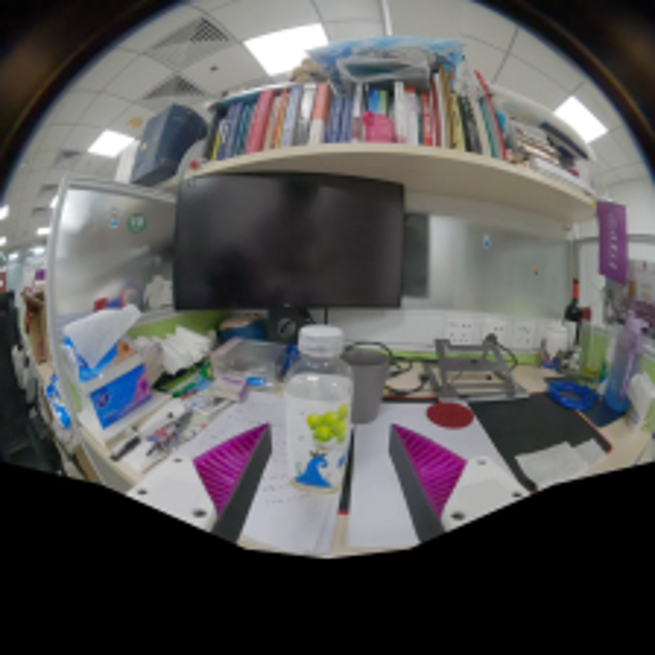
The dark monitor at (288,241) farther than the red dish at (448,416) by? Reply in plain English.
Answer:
By about 6.5 inches.
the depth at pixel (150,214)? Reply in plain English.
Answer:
Depth: 16.4 inches.
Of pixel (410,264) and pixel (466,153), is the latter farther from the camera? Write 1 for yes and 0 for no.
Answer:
0
